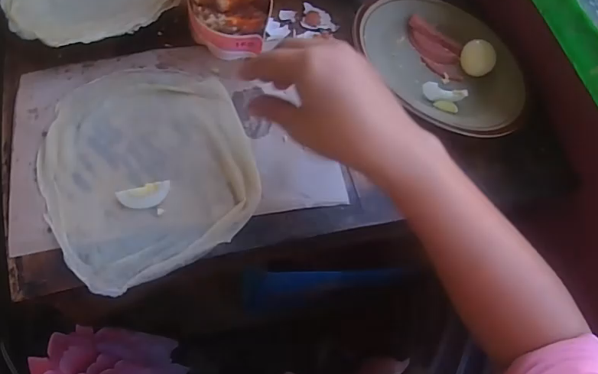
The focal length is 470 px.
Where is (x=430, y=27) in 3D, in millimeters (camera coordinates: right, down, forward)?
(153, -195, 521)

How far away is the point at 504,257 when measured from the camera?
0.300m

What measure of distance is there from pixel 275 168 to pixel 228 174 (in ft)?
0.139

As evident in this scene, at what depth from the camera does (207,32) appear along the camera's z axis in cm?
43.9

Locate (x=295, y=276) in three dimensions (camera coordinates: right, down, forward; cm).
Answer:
(-0.4, 12.0, 62.7)

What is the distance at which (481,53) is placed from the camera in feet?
1.639

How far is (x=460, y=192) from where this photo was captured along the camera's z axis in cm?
30.1

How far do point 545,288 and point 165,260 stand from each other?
0.291 metres

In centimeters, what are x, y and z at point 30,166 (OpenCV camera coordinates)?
(-23.5, -3.0, 37.1)

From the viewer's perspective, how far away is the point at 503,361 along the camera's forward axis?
12.73 inches

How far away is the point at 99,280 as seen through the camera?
338 mm

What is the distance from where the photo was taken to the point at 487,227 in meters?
0.299

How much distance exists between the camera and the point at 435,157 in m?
0.301

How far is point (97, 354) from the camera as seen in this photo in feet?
1.586

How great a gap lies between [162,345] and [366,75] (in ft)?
1.472
